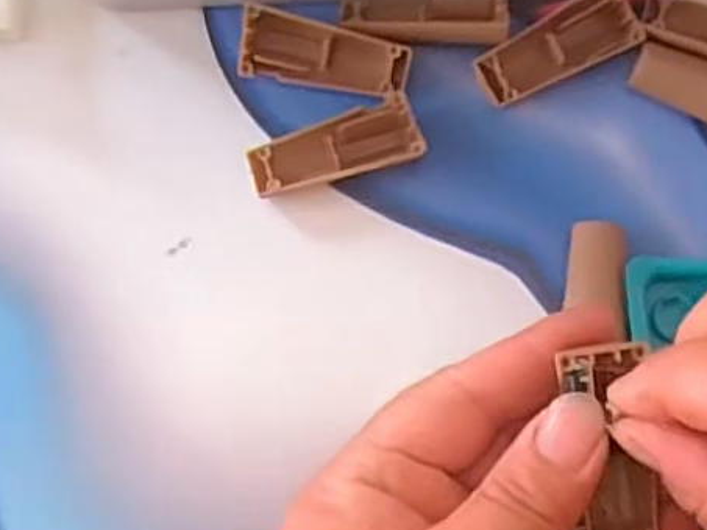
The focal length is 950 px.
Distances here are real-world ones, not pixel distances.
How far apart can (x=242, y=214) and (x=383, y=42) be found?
0.07 meters

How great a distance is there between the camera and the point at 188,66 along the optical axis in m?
0.29

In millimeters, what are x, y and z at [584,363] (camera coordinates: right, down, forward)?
(52, 22, 213)

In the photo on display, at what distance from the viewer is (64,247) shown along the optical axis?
0.908ft

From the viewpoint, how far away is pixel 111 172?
282 mm

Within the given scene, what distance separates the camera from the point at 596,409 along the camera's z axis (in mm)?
208

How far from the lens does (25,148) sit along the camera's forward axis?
28.4cm

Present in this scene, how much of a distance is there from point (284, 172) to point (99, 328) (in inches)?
2.70

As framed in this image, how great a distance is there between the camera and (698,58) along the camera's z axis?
0.28 meters

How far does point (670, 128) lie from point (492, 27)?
6.1cm

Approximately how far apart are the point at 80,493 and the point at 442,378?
0.356 ft

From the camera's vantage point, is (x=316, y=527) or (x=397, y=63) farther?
(x=397, y=63)

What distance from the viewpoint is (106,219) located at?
27.8 centimetres

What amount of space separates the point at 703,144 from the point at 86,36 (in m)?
0.19

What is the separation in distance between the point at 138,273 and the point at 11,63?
7.9 centimetres

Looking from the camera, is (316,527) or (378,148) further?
(378,148)

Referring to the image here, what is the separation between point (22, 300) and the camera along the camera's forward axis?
0.27m

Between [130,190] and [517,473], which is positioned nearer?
[517,473]

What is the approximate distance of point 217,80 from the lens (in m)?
0.29

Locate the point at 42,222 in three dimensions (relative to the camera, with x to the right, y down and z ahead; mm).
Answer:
(-90, -12, 278)

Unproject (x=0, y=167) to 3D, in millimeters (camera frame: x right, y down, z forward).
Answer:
(-103, -29, 283)
